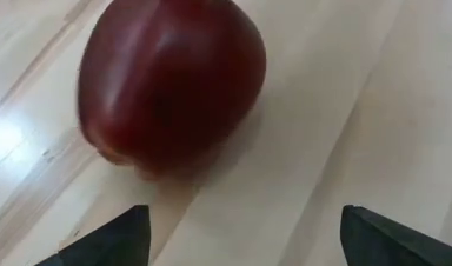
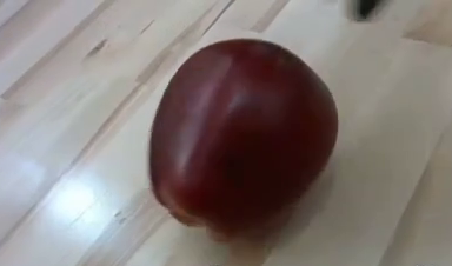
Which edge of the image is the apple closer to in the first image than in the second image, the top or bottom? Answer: Top.
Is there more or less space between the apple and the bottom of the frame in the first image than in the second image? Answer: More.
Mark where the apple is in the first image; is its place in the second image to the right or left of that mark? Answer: Right.
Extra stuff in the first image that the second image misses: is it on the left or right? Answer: Right.
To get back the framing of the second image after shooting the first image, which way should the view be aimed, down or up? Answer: Up.
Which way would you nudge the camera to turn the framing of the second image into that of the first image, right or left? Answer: Right.
